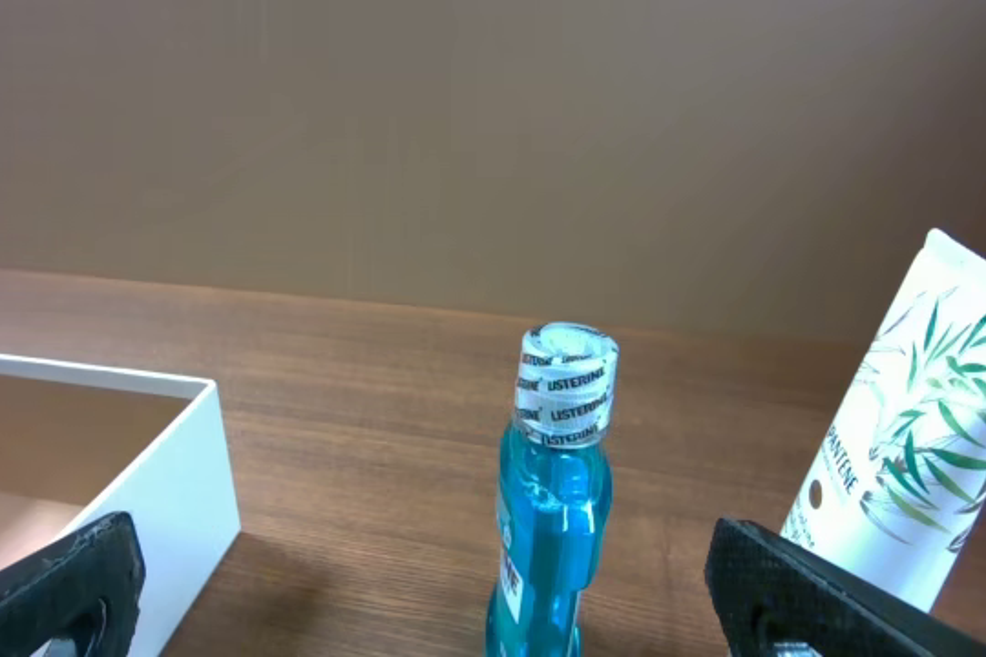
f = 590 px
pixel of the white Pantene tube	(912, 455)
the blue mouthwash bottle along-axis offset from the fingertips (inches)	2.9
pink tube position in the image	not visible
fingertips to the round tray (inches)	no round tray visible
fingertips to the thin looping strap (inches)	not in view
